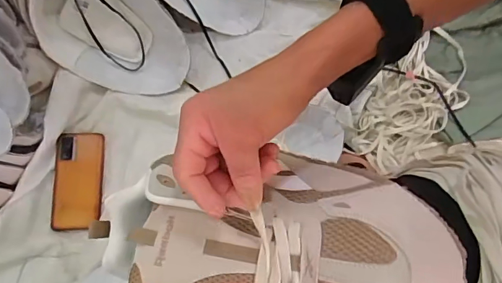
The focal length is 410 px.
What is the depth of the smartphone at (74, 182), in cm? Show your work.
Edges: (82, 133), (75, 231)
True size across the line of sight ≈ 16.3 cm
Apparent size = √((82 - 75)² + (231 - 133)²) = 98 px
Depth = focal length · true size / apparent size = 410 · 16.3 / 98 = 68.2 cm
